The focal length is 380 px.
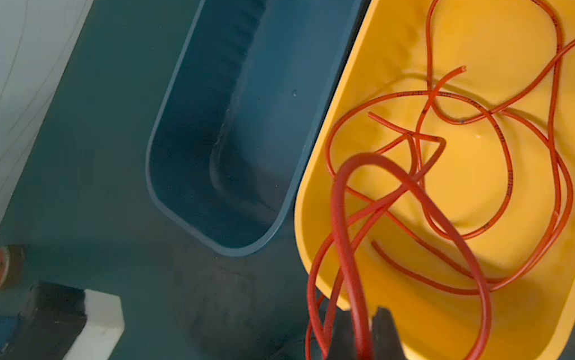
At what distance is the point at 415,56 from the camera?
0.270 meters

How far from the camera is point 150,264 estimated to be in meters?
0.445

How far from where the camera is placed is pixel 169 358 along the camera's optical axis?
16.22 inches

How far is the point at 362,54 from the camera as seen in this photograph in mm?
239

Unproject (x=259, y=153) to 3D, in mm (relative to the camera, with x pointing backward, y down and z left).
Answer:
(-364, -25, 22)

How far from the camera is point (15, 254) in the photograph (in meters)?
0.592

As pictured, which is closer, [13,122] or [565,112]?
[565,112]

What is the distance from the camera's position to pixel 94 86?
1.857ft

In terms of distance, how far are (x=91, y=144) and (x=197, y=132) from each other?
234 mm

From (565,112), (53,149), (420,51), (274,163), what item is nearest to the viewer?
(565,112)

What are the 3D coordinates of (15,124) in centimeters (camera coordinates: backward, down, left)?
(-64.2, -8.5, 38.7)

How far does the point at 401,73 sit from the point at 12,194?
0.653m

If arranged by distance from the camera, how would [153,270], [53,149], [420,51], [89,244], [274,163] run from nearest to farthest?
[420,51]
[274,163]
[153,270]
[89,244]
[53,149]

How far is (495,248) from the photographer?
0.231m

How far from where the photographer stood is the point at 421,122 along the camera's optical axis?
0.265m

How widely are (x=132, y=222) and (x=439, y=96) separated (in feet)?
1.195

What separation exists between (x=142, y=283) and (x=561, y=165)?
406mm

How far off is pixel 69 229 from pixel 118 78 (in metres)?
0.184

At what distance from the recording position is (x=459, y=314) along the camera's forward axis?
23.6 centimetres

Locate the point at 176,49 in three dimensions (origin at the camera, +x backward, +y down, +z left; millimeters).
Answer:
(-467, -148, 127)

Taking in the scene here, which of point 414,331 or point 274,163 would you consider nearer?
point 414,331

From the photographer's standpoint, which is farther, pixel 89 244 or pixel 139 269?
pixel 89 244

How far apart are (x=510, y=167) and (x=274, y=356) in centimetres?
23.2
